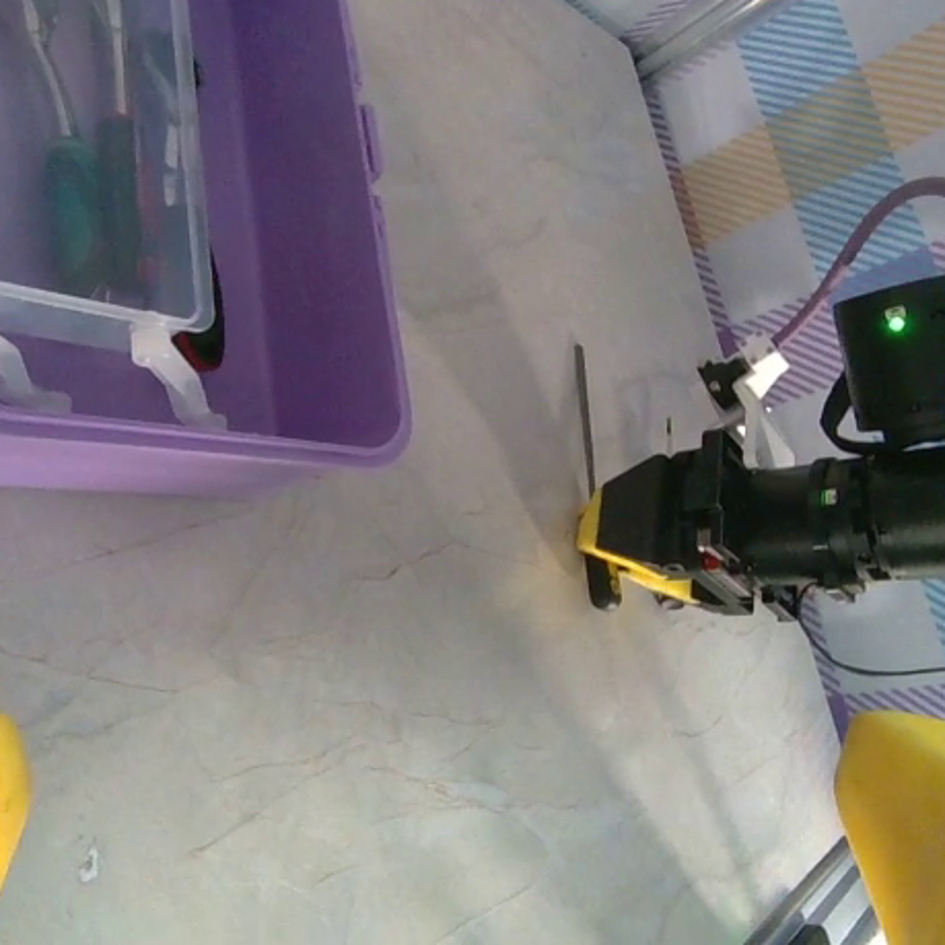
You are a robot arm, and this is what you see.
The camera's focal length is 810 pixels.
In which direction, rightward or leftward from the camera, would a sideways sweep of the thin file at (585, 421) bring it into contact with the green-handled screwdriver at (77, 192)? leftward
As a diptych made by cutting this image in two, which panel omits the green-handled screwdriver at (77, 192), left or right? right
